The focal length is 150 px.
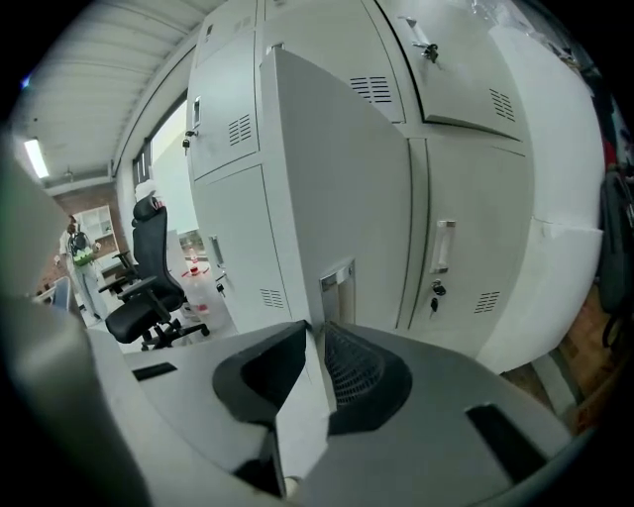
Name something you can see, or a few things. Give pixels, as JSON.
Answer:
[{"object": "recessed metal handle plate", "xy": [337, 287]}]

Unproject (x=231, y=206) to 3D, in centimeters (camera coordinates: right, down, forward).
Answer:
(-22.0, -11.5, 34.8)

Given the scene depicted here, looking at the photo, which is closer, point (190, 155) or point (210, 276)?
point (190, 155)

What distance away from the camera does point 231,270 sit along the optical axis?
0.429 metres

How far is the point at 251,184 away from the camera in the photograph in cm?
31.3

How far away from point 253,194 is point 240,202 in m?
0.046

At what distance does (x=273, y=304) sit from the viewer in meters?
0.423

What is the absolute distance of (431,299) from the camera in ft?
0.905

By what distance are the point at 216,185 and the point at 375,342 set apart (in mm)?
463

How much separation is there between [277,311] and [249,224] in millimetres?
267

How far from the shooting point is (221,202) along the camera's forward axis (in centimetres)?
35.4

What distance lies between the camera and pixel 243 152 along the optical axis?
0.290 metres

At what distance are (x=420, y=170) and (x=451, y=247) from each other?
0.156m

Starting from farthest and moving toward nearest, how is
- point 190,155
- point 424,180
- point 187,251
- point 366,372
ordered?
point 187,251
point 190,155
point 424,180
point 366,372

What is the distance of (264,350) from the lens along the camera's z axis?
6.1cm

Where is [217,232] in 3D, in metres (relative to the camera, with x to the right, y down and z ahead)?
(-0.291, -0.055, 0.392)

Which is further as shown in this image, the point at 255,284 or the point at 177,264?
the point at 177,264

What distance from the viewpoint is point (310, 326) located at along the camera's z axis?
0.106 meters
